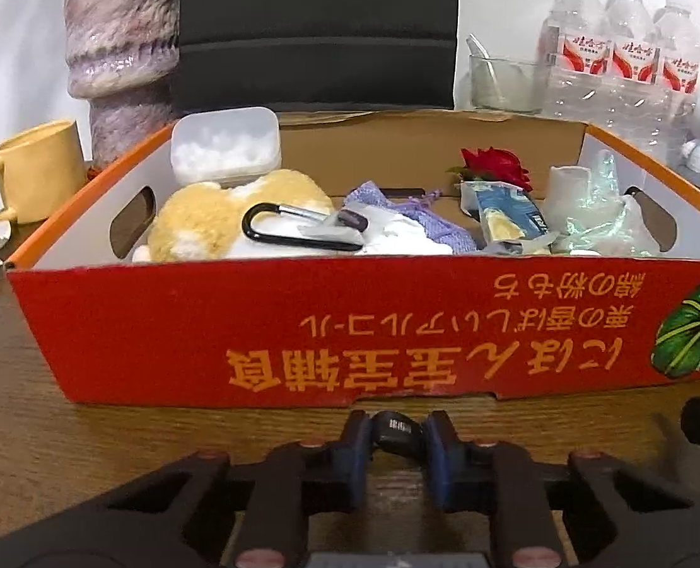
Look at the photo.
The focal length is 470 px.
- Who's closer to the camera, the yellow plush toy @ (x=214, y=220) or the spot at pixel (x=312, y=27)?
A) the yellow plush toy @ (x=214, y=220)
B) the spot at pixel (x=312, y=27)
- A)
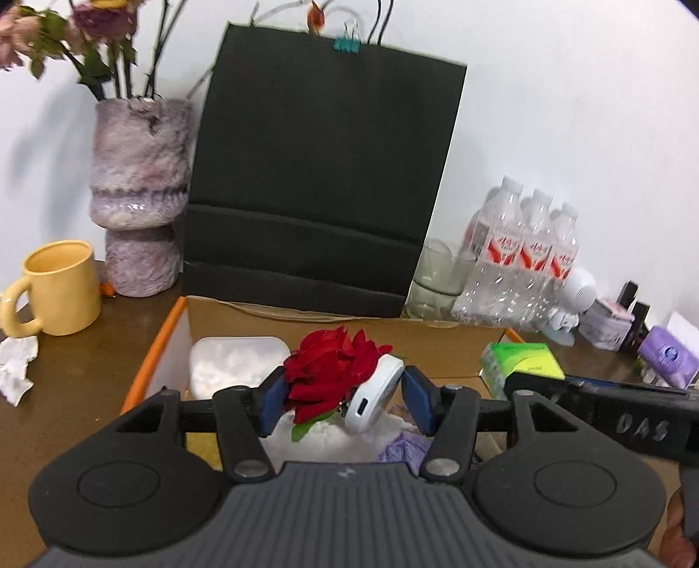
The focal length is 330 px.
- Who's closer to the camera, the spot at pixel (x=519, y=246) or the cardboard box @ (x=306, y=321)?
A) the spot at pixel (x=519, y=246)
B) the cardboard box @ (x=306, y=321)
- B)
